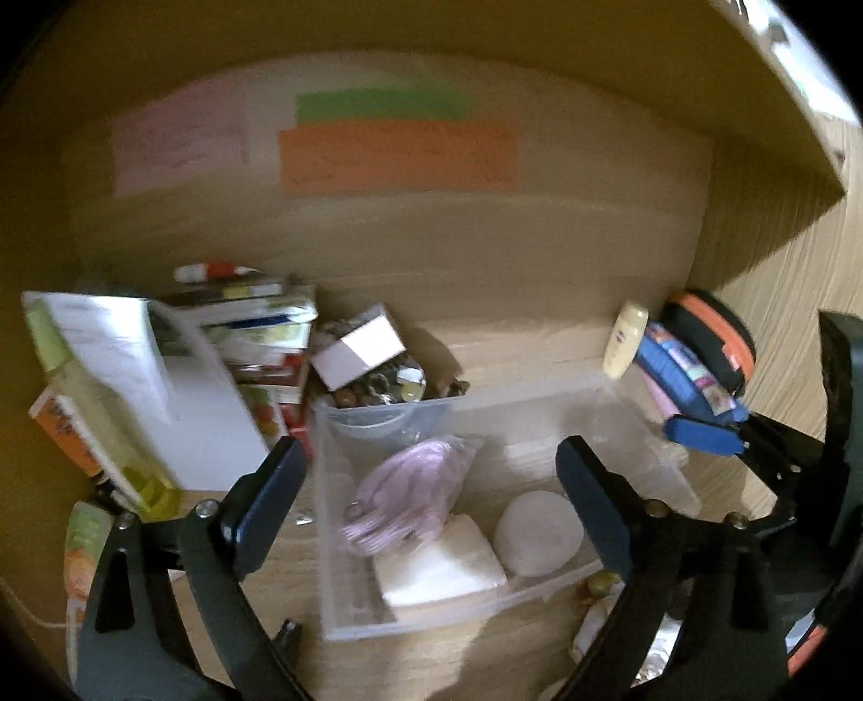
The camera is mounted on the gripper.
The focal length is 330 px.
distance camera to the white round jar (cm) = 19.7
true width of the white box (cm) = 3.5
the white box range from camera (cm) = 25.5
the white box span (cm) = 7.2
